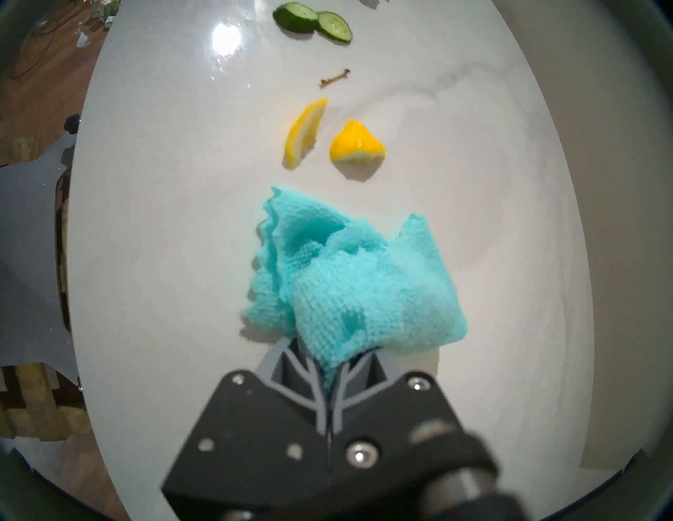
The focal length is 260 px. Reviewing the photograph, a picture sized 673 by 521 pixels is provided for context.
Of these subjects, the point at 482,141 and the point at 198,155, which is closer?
the point at 198,155

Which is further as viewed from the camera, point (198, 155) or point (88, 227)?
point (198, 155)

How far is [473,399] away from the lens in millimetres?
182

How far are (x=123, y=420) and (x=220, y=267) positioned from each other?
6.8 cm

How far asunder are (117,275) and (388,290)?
0.10 m

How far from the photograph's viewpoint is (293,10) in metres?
0.13

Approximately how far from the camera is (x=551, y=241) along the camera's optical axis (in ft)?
1.11

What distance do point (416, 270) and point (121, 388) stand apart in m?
0.12

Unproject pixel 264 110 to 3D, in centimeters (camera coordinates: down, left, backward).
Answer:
(-7.4, 3.4, -12.2)

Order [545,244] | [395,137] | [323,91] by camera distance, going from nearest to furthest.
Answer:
[323,91] → [395,137] → [545,244]

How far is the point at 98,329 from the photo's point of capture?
7.6 centimetres

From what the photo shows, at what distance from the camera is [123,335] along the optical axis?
81 millimetres

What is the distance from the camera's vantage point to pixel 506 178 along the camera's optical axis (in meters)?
0.27

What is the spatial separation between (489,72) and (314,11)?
0.31 meters

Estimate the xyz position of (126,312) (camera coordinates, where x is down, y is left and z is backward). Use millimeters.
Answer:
(20, 74, -82)

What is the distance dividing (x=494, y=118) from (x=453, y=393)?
0.31m

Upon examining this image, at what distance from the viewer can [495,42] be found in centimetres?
38.6

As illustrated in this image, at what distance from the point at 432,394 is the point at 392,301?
0.03 meters

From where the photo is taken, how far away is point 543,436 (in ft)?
0.89

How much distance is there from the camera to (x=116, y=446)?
0.07 meters

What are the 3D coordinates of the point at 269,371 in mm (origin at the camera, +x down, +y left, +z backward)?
(35, 20, -76)

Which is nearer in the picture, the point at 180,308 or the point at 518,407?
the point at 180,308

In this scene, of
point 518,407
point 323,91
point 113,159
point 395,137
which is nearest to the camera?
point 113,159
